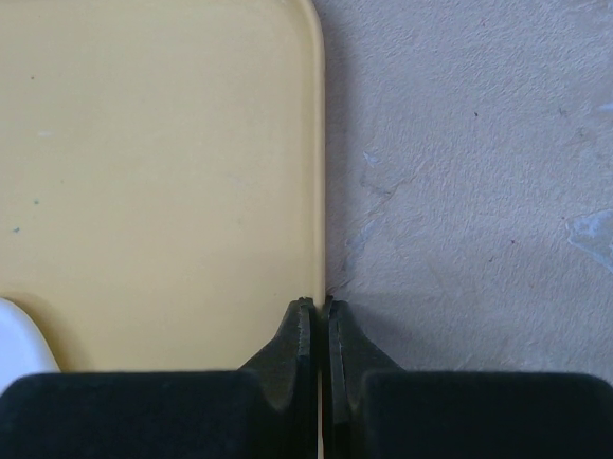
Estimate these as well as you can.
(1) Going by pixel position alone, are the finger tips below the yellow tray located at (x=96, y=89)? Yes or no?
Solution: Yes.
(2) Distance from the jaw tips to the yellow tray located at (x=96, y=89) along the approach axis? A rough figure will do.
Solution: 0.06 metres more.
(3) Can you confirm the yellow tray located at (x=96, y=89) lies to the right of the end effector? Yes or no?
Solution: No
